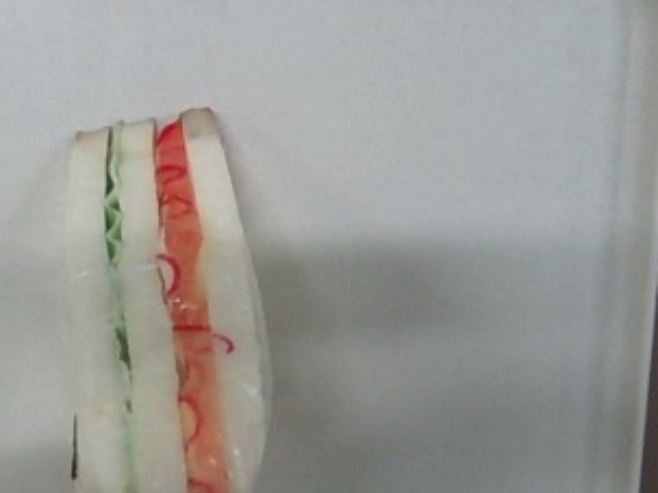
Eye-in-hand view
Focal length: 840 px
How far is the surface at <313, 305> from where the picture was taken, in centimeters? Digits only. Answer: 29.2
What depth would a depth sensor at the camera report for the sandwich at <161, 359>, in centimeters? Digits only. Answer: 21.3
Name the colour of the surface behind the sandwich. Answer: The surface behind the sandwich is light grey.
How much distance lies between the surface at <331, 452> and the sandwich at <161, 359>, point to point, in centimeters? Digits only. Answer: 10.9
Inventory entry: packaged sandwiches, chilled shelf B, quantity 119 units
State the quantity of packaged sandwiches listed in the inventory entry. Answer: The entry lists 119 units of packaged sandwiches.
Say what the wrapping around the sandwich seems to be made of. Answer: Clear plastic
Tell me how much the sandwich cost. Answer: I can't tell the sandwich's price from the photo.
